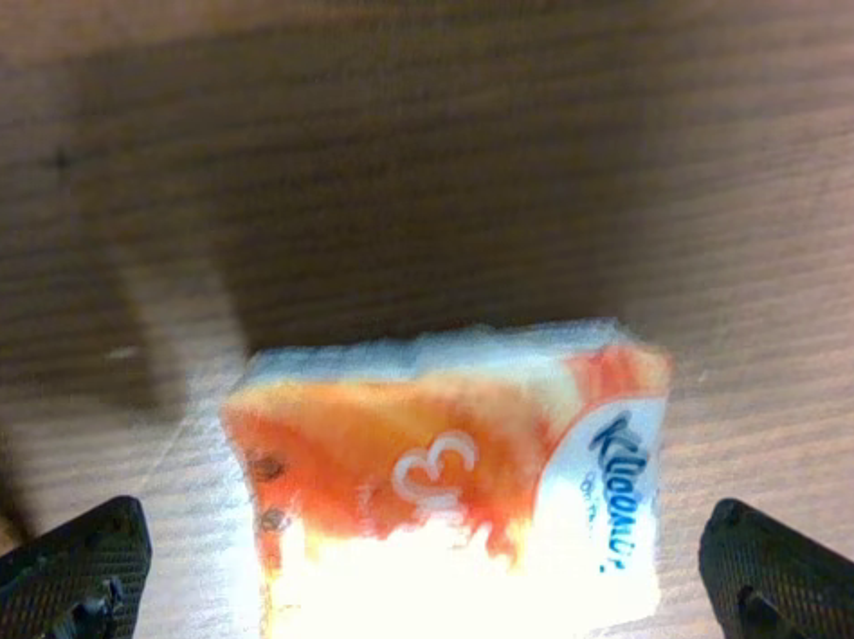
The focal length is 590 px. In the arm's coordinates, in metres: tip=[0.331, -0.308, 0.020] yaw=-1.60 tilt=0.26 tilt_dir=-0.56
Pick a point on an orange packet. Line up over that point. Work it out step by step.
Orange packet: at (445, 450)
Where the gripper would land: (415, 531)
Gap right in the image: about 0.004 m
Gap up in the image: about 0.016 m
Image right, in the arm's axes = (cos(yaw), sin(yaw)) = (cos(-1.60), sin(-1.60)) = (-0.029, -1.000)
Image up, in the arm's axes = (-sin(yaw), cos(yaw)) = (1.000, -0.029)
Move = gap right * image right + gap up * image up = 0.004 * (-0.029, -1.000) + 0.016 * (1.000, -0.029) = (0.016, -0.004) m
Target = tip + move = (0.331, -0.308) + (0.016, -0.004) = (0.347, -0.312) m
Distance to move = sqrt(0.016^2 + (-0.004)^2) = 0.016 m
Lined up already (within 0.02 m)? 0.016 < 0.02, so yes
